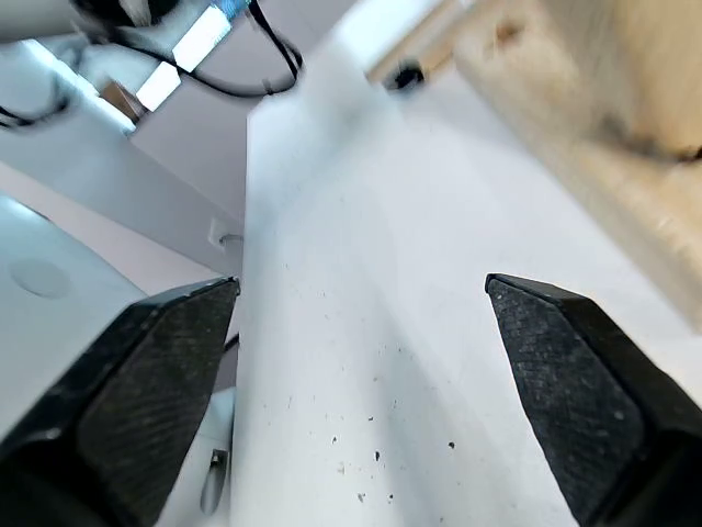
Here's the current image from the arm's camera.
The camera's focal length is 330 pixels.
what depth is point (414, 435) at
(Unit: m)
Around 0.128 m

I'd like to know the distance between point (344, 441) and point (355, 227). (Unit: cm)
Around 14.7 cm

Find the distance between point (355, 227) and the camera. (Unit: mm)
Around 246 mm

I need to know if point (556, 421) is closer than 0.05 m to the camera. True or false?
False

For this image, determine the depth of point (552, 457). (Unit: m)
Around 0.070 m

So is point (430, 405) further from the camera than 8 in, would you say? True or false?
False

